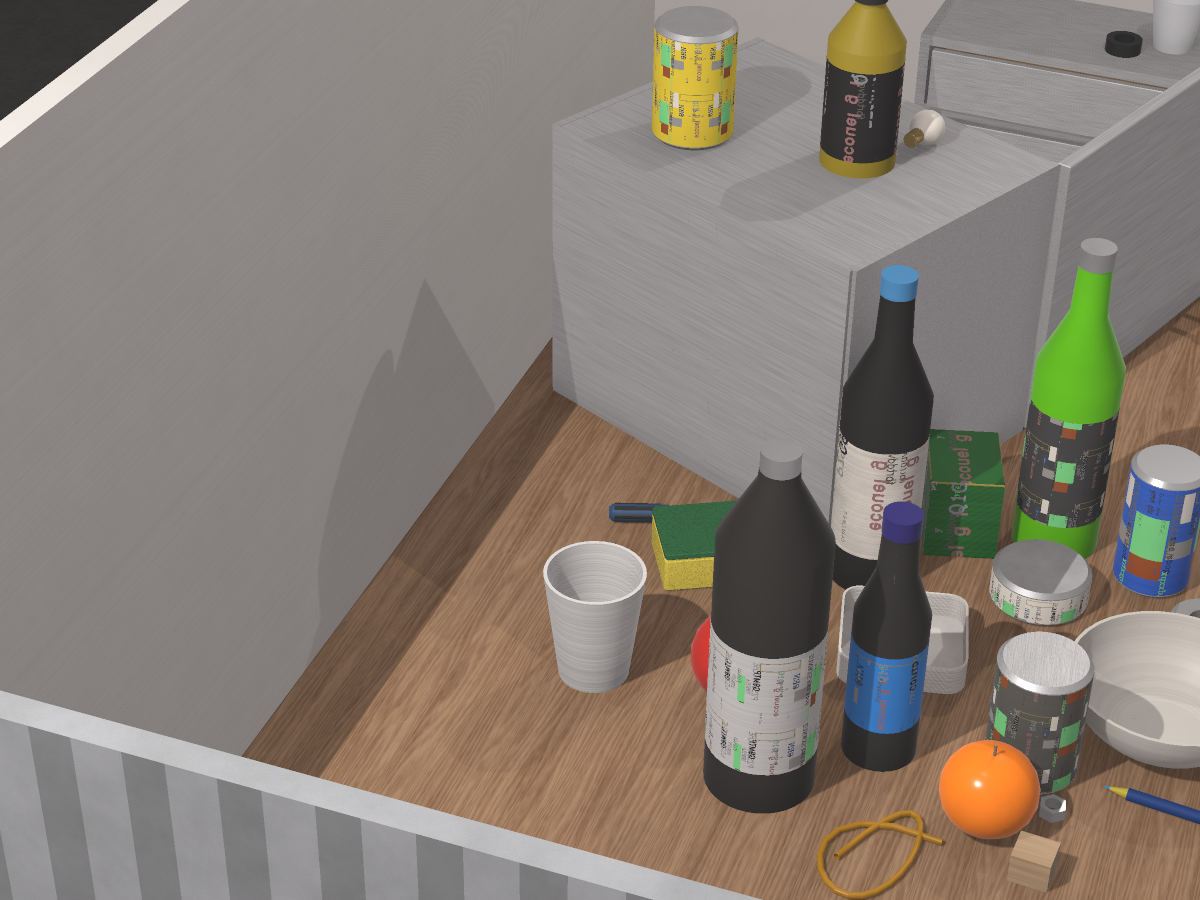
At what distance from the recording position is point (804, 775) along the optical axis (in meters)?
1.777

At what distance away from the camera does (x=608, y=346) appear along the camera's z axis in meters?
2.175

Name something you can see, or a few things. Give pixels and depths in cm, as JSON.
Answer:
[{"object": "can", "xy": [1159, 521], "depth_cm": 195.9}]

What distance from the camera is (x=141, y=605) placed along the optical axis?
1728 mm

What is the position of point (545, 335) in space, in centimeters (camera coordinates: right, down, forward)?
(-5.9, -12.4, 250.0)

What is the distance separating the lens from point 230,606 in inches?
73.94

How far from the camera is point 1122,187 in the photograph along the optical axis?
215.9 cm

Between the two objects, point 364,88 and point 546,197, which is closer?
point 364,88

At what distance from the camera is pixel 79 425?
1583 mm

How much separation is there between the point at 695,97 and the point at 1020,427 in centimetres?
46.6

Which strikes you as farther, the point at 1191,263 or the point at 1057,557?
the point at 1191,263

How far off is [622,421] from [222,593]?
497mm

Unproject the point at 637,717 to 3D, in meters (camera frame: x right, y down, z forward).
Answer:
(0.030, 0.217, 1.871)

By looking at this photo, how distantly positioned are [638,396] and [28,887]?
3.123ft

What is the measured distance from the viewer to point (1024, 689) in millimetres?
1744

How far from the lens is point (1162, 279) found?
2.325 metres

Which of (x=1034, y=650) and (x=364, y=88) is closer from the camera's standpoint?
(x=1034, y=650)

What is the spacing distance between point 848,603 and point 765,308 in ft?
0.865
